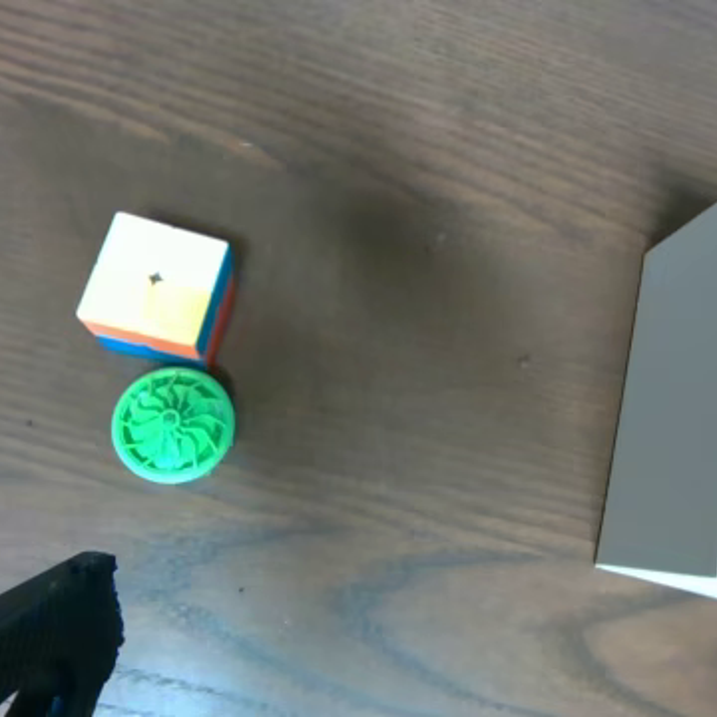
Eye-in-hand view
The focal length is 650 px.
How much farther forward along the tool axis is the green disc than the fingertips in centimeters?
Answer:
About 17.4 cm along the axis.
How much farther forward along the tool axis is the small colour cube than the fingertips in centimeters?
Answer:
About 18.2 cm along the axis.
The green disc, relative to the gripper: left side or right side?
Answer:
Hmm, left.
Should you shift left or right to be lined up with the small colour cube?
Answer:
Left!
